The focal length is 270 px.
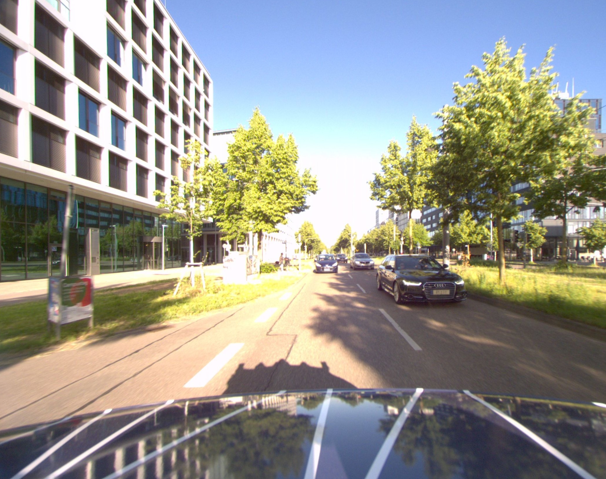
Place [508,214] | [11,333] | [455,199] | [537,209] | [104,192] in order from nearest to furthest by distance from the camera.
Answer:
[11,333]
[508,214]
[455,199]
[537,209]
[104,192]

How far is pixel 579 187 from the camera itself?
16169 mm

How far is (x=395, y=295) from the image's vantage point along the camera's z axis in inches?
310

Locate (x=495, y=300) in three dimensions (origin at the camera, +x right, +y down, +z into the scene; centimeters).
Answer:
(543, 171, 683)

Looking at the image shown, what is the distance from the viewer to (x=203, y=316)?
746cm

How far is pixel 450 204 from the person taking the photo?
381 inches

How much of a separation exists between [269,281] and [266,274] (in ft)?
11.7

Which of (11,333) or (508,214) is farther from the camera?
(508,214)

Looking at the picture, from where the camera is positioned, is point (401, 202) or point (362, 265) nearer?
point (401, 202)

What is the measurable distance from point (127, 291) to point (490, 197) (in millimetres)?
16321

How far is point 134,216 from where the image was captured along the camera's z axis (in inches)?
1133

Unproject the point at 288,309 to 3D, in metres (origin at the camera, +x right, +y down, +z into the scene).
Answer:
(-0.40, 2.14, 8.08)

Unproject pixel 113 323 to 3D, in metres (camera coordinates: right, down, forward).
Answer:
(-4.64, 2.10, 7.02)

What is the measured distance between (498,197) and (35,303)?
17483 mm

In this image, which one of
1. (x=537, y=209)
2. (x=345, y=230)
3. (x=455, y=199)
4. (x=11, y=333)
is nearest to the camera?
(x=11, y=333)

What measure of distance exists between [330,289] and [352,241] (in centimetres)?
5828

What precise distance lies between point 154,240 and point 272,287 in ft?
75.1

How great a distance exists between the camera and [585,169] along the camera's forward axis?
1674 centimetres

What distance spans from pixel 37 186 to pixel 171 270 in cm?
1189

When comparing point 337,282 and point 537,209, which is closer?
point 337,282

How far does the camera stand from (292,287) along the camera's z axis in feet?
41.5

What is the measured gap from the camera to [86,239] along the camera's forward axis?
22.8 meters

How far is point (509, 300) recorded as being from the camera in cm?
627
